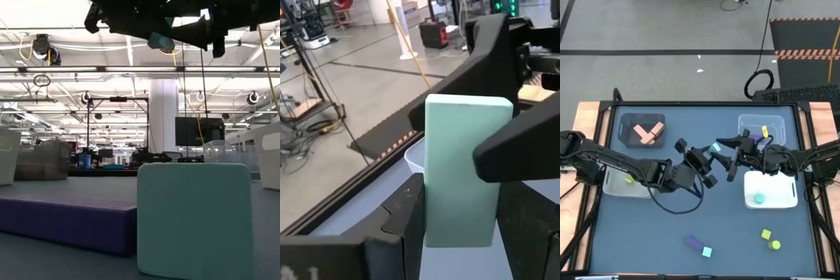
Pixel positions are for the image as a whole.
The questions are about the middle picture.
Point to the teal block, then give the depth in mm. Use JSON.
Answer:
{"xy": [466, 167], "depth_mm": 89}

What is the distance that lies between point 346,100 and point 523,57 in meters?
3.249

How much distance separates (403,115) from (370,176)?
6.605ft

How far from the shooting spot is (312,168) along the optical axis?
2.172 meters

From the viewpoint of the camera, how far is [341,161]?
7.062 feet

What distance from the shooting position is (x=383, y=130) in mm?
2346

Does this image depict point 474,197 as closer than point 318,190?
Yes

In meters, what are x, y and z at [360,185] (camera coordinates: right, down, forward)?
(-0.111, 0.086, 0.481)

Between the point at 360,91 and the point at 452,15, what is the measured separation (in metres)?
2.225

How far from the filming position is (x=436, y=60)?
3.579 m

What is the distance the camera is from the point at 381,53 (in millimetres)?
4620

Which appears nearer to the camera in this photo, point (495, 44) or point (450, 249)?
point (495, 44)

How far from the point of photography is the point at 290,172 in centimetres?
218.9

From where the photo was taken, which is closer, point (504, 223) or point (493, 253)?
point (504, 223)

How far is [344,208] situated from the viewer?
45.6 centimetres

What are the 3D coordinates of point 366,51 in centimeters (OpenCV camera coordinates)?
(-102.0, -170.3, 493.8)

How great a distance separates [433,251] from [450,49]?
12.696 ft

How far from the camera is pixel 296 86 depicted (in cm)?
359.4
